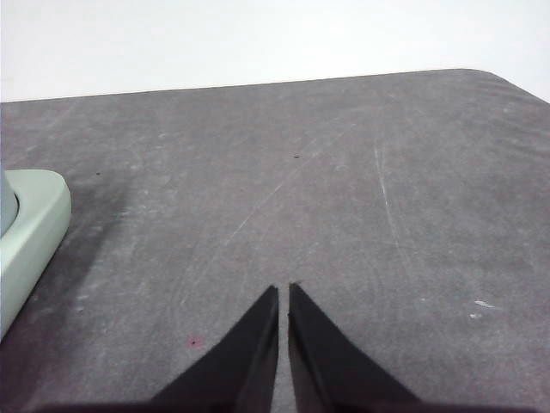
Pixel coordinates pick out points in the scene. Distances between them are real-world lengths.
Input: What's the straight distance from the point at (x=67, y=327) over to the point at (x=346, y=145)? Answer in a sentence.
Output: The direct distance between the point at (x=67, y=327) and the point at (x=346, y=145) works out to 34.8 centimeters.
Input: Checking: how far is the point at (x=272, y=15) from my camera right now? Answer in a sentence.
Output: Seen from the camera, the point at (x=272, y=15) lies at a depth of 63.9 centimeters.
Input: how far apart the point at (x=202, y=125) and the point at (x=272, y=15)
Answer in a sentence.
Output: The straight-line distance between the point at (x=202, y=125) and the point at (x=272, y=15) is 23.8 centimeters.
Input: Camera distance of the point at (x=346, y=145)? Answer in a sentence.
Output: The point at (x=346, y=145) has a depth from the camera of 47.8 centimeters.
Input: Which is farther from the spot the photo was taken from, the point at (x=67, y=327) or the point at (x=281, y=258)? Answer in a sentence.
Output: Comparing how far the point at (x=67, y=327) and the point at (x=281, y=258) are from the camera, the farther is the point at (x=281, y=258).
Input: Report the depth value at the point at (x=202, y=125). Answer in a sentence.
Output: The image puts the point at (x=202, y=125) at a depth of 54.8 centimeters.
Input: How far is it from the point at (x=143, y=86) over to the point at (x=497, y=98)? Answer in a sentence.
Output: The point at (x=143, y=86) and the point at (x=497, y=98) are 57.9 centimeters apart.
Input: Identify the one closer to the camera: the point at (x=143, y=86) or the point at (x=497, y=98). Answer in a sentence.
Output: Of the point at (x=143, y=86) and the point at (x=497, y=98), the camera is closer to the point at (x=497, y=98).
